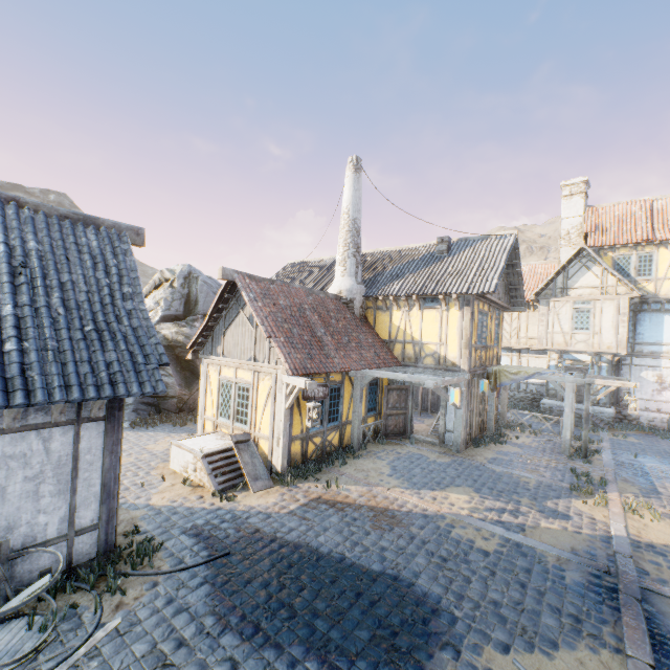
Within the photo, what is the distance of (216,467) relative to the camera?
8.72 meters

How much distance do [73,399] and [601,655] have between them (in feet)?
25.5

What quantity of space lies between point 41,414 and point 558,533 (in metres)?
10.0

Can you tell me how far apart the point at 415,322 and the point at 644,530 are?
28.7ft

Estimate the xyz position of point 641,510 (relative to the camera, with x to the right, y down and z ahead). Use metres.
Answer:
(7.88, 4.51, 8.62)

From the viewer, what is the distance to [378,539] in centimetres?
672

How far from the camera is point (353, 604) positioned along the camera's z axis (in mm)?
5047

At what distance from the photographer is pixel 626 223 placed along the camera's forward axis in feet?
61.9

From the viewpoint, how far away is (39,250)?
549 cm

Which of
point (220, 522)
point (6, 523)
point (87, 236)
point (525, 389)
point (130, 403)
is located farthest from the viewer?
point (525, 389)

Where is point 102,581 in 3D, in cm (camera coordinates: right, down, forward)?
(-363, 384, 522)

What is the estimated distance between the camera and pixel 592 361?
18.3 m

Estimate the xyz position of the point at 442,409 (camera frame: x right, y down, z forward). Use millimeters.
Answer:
(4154, 2898, 12969)

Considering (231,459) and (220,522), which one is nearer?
(220,522)

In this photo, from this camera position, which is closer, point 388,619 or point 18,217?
point 388,619

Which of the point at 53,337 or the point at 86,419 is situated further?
the point at 86,419

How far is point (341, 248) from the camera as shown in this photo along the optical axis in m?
14.9

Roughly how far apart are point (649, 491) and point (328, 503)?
31.5 ft

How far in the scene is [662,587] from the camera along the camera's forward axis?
19.0 feet

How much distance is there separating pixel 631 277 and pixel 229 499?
22.2 m

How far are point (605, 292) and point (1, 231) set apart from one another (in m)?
24.1

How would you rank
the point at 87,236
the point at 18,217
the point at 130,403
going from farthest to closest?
the point at 130,403 → the point at 87,236 → the point at 18,217

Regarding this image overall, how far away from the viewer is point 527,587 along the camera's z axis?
5.61 meters
